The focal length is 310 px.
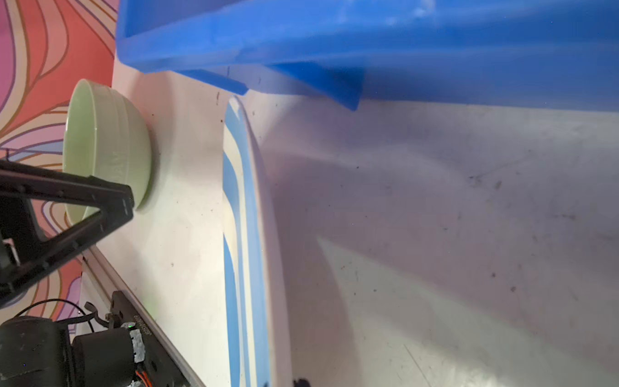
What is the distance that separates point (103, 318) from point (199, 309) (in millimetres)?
293

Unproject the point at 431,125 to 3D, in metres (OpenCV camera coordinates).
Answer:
(0.055, -0.028, 0.149)

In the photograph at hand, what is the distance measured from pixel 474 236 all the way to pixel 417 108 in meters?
0.062

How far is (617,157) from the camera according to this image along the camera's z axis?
109mm

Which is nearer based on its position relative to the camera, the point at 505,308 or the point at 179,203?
the point at 505,308

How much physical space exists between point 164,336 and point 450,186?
314 millimetres

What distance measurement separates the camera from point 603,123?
11.3 cm

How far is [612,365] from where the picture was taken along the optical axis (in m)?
0.104

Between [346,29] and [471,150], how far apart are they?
3.76 inches

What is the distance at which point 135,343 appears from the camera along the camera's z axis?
316mm

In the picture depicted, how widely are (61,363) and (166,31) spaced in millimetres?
309

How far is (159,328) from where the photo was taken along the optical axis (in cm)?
32.2

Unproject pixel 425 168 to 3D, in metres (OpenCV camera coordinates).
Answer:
(0.053, -0.010, 0.148)

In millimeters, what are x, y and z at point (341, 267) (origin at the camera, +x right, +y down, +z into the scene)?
(17, 40, 172)

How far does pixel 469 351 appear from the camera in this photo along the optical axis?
0.129 metres

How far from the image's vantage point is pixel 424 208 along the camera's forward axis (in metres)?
0.147

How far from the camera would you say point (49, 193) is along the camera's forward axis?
14.7 cm

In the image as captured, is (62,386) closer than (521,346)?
No

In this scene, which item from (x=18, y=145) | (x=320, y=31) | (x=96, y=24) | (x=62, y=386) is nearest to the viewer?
(x=320, y=31)

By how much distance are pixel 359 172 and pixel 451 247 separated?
0.058 metres

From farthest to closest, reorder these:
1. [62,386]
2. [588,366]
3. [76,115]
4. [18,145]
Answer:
[18,145], [76,115], [62,386], [588,366]

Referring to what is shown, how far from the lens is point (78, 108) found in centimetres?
36.3

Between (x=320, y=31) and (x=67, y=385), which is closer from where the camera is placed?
(x=320, y=31)
